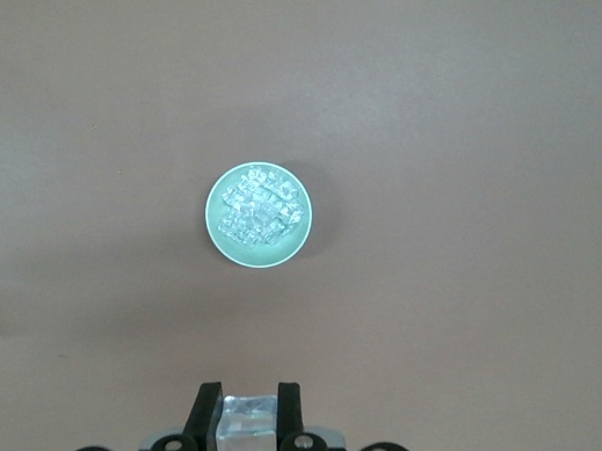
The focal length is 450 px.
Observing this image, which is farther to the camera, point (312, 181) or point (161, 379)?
point (161, 379)

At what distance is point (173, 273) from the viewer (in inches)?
25.00

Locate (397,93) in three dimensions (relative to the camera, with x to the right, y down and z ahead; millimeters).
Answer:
(126, -173, 603)

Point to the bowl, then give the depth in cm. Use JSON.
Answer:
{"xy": [219, 235], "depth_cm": 59.5}

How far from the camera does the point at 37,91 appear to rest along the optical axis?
0.597 meters

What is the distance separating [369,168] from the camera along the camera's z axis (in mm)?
617

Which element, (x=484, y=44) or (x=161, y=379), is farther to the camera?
(x=161, y=379)

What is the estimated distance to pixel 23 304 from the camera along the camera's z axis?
25.18 inches

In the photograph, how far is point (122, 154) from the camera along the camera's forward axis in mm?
610

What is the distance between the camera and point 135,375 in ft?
2.157

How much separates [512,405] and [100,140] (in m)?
0.708

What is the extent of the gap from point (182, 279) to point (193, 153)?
18.0cm

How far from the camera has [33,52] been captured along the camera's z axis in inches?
23.20

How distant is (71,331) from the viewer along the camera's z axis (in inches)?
25.43

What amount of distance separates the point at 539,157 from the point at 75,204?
640 millimetres

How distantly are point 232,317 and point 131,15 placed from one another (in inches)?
16.95

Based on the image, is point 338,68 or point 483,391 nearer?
point 338,68

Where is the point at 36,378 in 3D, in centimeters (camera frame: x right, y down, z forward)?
(-40.7, 23.6, 65.7)
